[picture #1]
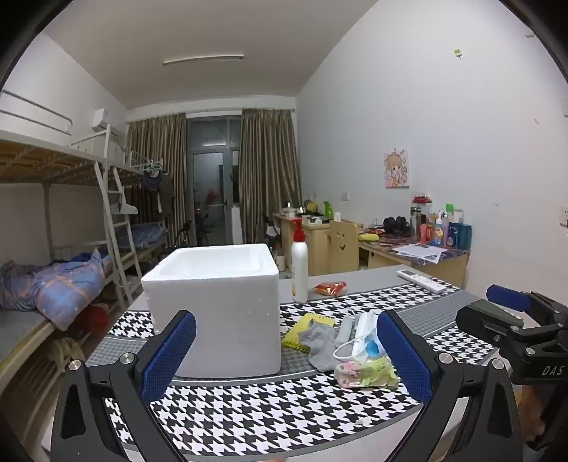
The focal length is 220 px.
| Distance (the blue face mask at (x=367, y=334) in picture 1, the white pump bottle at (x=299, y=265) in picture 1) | 0.233 m |
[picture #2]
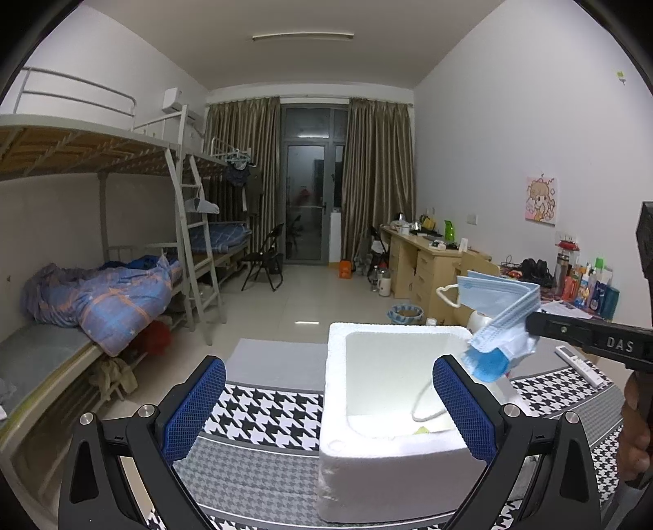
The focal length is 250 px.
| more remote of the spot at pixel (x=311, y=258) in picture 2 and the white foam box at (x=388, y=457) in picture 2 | the spot at pixel (x=311, y=258) in picture 2 |
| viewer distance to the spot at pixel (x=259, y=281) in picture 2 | 3.207 m |
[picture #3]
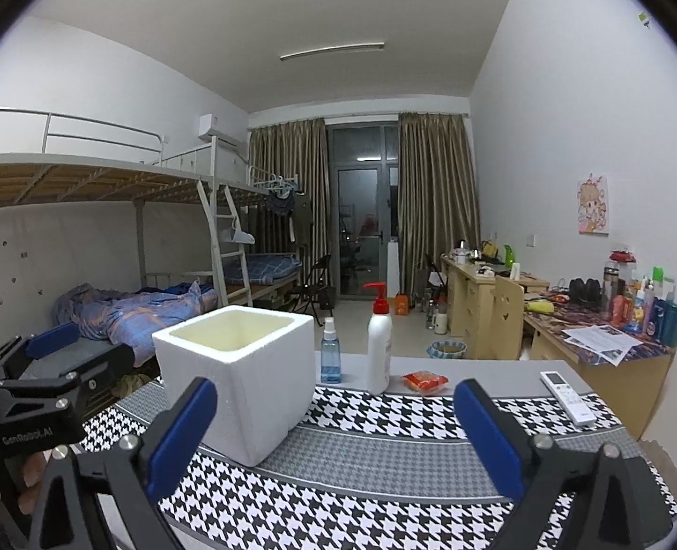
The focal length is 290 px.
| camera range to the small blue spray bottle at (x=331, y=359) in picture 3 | 0.525 m |
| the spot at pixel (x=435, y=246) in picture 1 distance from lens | 1.046 m |
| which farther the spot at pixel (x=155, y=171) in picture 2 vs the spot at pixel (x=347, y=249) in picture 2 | the spot at pixel (x=347, y=249) in picture 2 |
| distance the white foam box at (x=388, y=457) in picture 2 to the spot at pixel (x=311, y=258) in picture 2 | 4.000 m |
